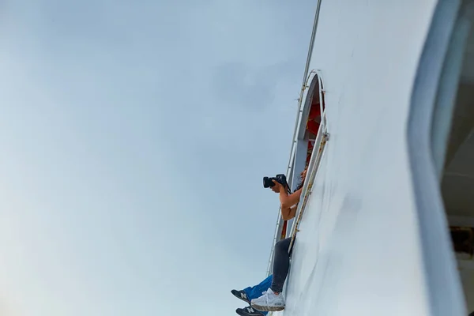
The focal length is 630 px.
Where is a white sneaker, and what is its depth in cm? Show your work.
Pixel: (268, 302)
Edges: (250, 302), (284, 301)
Apparent size = √((284 − 250)² + (302 − 301)²) = 34 px
Real size ≈ 26.2 cm
Depth = focal length × real size ÷ apparent size = 630 × 26.2 ÷ 34 = 485.5 cm
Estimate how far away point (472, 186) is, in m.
3.307
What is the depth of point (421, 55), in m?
2.681
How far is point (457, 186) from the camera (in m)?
3.320
